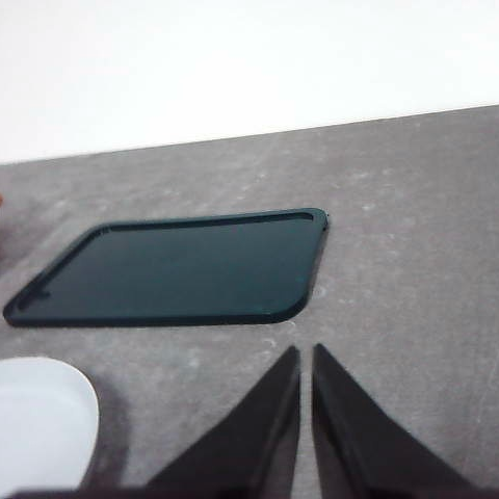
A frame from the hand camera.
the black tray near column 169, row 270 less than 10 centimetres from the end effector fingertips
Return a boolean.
False
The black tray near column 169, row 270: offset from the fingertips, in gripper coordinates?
Left by 12.0 centimetres, down by 9.9 centimetres, forward by 28.1 centimetres
